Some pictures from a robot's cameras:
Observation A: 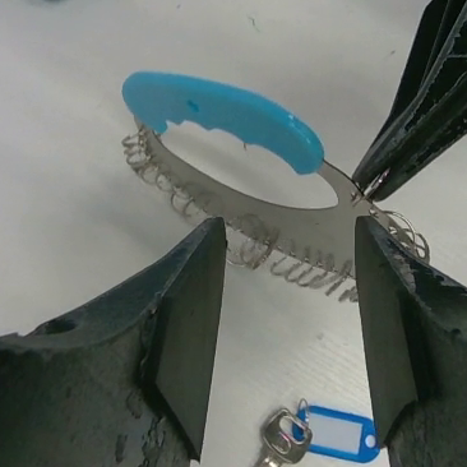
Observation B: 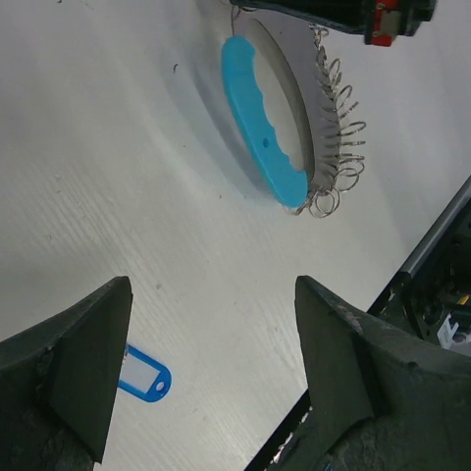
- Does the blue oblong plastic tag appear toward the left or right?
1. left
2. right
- 1. left
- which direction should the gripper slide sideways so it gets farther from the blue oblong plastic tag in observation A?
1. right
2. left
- 2. left
